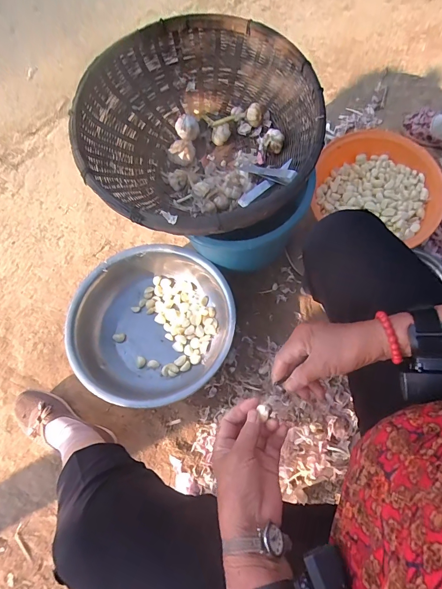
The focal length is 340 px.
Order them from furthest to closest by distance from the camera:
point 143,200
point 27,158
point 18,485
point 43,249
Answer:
point 27,158 > point 43,249 > point 18,485 > point 143,200

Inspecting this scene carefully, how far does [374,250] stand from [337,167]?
51.8cm

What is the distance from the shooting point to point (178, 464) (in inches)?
28.69

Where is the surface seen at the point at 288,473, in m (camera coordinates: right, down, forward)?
(0.140, 0.368, 0.695)

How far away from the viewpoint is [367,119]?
3.070 ft

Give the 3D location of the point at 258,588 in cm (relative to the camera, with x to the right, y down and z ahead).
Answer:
(3.0, 23.7, 27.4)

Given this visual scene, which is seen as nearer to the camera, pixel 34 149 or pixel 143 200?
pixel 143 200

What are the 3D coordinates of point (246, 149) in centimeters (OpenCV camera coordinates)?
(5.1, -28.6, 66.1)

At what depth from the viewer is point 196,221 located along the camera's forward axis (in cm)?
51.6

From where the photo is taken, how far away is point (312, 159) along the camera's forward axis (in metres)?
0.524

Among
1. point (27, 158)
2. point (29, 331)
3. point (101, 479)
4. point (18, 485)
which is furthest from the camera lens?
point (27, 158)

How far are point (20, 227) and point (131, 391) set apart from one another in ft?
2.108

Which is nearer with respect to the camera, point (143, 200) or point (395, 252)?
point (395, 252)

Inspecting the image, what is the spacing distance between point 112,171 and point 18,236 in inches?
21.16

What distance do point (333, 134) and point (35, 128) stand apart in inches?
38.62

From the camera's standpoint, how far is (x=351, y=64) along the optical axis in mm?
956

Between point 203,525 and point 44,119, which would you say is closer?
point 203,525

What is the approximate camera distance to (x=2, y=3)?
146.3cm

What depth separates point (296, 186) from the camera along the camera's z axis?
20.42 inches

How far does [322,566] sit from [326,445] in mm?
462

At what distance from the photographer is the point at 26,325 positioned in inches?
33.09

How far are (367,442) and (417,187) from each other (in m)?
0.673

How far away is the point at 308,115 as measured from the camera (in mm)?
592
